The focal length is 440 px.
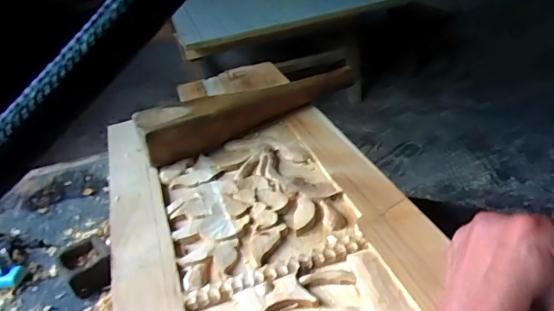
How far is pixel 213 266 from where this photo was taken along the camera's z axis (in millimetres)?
347

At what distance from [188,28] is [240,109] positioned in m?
1.06

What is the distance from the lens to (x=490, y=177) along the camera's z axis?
124.6 cm

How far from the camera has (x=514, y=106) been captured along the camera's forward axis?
161.9 cm

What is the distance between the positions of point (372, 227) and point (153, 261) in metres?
0.18

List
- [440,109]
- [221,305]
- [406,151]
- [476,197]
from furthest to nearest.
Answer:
[440,109] → [406,151] → [476,197] → [221,305]

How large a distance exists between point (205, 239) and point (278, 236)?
0.208 feet

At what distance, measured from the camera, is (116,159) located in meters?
0.49

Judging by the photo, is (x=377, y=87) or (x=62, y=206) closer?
(x=62, y=206)

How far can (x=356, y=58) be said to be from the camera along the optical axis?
170.7 cm

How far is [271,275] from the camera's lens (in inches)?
13.19

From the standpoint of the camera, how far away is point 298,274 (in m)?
0.34

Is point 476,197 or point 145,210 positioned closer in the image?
point 145,210

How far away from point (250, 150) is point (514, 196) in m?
0.95

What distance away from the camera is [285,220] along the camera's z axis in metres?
0.39

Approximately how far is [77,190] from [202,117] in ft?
0.68

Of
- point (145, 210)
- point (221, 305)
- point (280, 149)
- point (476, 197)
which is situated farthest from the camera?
point (476, 197)

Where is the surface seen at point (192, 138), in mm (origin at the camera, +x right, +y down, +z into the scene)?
(-92, -18, 480)

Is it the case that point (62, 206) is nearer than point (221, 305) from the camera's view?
No

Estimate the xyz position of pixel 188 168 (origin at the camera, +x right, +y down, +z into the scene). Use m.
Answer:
(-0.095, 0.014, 0.475)

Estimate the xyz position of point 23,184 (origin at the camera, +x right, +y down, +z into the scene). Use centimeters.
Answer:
(-33.2, 3.9, 57.6)

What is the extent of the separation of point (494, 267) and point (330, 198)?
204 millimetres

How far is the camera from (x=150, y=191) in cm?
44.4
